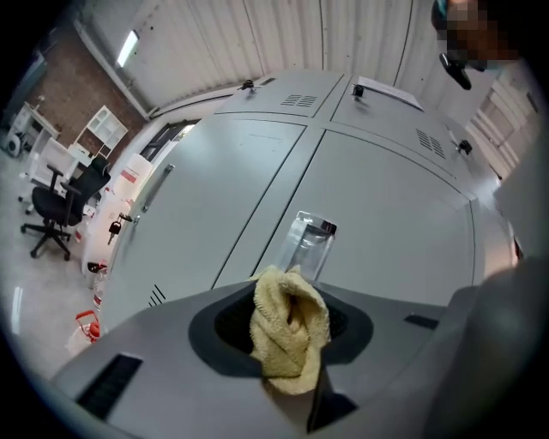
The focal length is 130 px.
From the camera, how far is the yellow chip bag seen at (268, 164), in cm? Not visible.
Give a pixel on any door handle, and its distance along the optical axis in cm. (156, 189), 19.6 centimeters
